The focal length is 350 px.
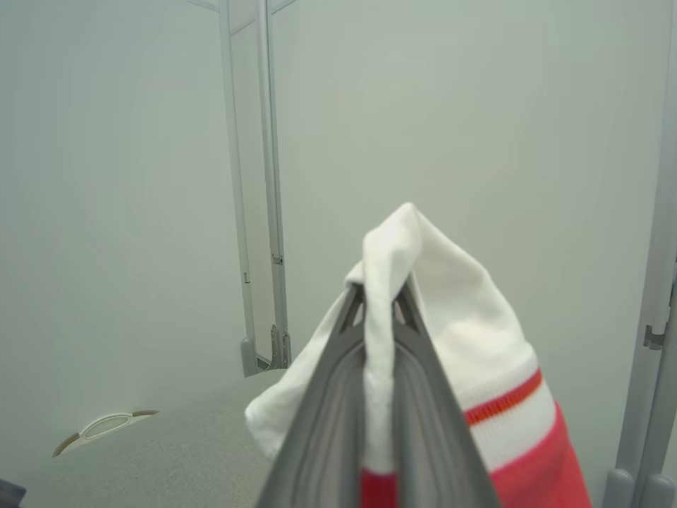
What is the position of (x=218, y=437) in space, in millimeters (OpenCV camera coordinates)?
(-177, 272, 524)

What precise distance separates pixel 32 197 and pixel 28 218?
0.04m

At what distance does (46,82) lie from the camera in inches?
25.55

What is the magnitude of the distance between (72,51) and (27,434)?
74.0 centimetres

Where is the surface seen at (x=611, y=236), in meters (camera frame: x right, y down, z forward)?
(0.371, -0.024, 0.439)

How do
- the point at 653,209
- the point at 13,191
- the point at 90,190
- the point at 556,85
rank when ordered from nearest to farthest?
the point at 653,209 → the point at 556,85 → the point at 13,191 → the point at 90,190

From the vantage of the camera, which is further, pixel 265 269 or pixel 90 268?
pixel 265 269

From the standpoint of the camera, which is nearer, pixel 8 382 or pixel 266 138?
pixel 8 382

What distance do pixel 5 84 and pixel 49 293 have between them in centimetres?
38.1

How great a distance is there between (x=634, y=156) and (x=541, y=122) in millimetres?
126

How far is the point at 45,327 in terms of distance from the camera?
69.1 cm

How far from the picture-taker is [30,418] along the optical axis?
68.9 cm

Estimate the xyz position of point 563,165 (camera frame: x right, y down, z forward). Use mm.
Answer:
(316, -125, 461)

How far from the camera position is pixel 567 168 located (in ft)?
1.50

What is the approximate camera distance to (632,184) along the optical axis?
0.41 meters

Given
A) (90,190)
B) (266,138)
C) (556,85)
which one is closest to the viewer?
(556,85)

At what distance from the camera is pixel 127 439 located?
1.745 ft

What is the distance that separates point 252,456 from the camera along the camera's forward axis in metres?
0.48

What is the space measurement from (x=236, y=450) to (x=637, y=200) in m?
0.63

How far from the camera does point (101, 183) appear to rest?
28.79 inches

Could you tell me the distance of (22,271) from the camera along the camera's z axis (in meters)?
0.66

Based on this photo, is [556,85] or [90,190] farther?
[90,190]

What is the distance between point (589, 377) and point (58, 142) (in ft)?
3.30
